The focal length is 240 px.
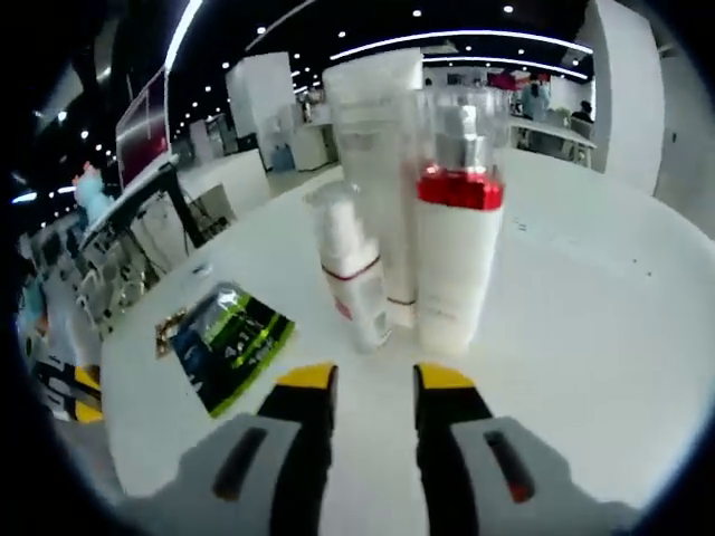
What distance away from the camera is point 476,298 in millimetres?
110

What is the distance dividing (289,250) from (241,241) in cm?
12.0

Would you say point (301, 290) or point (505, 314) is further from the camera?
point (301, 290)

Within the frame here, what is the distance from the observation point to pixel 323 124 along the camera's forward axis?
2881 mm

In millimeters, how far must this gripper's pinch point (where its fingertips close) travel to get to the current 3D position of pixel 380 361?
40

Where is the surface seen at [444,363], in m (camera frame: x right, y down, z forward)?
(0.051, 0.073, 0.152)

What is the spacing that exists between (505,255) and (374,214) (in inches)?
7.27

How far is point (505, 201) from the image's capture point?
331 millimetres

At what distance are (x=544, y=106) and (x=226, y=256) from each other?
3992 mm

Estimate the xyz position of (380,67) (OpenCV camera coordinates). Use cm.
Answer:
(0.3, -8.9, 8.0)

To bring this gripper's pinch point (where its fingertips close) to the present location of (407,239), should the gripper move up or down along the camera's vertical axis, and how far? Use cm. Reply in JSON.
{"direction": "up", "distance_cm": 6.7}

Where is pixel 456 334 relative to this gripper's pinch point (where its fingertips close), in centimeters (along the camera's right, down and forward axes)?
(3.9, -1.1, 0.4)

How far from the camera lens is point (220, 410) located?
129 mm

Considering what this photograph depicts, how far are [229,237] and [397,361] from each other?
0.372 meters

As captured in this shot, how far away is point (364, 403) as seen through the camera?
13.8 centimetres

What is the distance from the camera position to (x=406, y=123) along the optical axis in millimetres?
90

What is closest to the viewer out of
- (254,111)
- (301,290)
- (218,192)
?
(301,290)

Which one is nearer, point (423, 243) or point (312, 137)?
point (423, 243)

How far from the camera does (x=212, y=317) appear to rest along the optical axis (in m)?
0.212

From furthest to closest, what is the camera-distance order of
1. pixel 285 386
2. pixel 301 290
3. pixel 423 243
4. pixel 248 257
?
pixel 248 257
pixel 301 290
pixel 423 243
pixel 285 386

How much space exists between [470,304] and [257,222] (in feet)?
1.311

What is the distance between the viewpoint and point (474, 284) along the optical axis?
10.4 cm

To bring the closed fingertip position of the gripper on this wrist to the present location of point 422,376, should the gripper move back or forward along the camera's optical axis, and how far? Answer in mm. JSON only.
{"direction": "back", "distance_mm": 33}

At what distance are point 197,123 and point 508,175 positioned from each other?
243.88 inches

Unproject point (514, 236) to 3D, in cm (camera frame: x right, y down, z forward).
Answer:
(17.8, -3.2, 25.6)

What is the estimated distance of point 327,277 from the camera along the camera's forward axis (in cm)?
12.9

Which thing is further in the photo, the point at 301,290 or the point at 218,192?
the point at 218,192
